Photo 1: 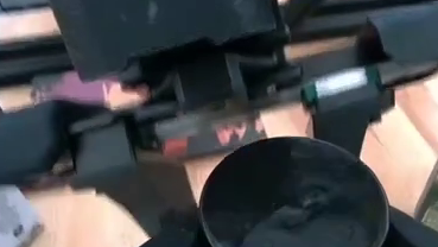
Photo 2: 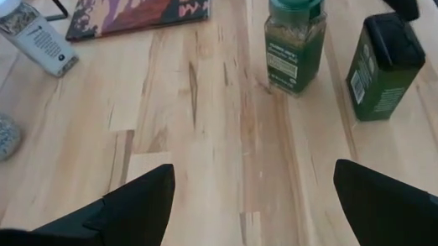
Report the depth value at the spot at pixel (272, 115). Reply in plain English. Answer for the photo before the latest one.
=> Depth: 0.37 m.
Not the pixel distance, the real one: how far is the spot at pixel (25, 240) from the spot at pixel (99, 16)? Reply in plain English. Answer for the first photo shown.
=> 0.25 m or so.
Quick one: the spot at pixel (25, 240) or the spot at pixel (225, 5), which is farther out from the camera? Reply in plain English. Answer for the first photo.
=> The spot at pixel (25, 240), I'd say.
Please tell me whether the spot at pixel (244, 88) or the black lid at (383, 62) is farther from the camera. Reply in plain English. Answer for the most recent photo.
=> The spot at pixel (244, 88), by depth.
